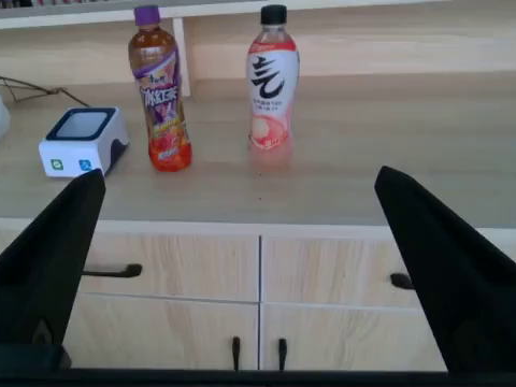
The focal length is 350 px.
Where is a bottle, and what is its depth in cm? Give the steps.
Pixel: (152, 47)
Edges: (140, 91), (179, 85)
Span in the image = sqrt((179 - 140)^2 + (91 - 85)^2) = 39 px
Physical span: about 5.0 cm
Depth = focal length * physical span / span in the image = 350 * 5.0 / 39 = 44.9 cm
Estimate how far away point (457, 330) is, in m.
0.081
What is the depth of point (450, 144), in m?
0.530
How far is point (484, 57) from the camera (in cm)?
72.3
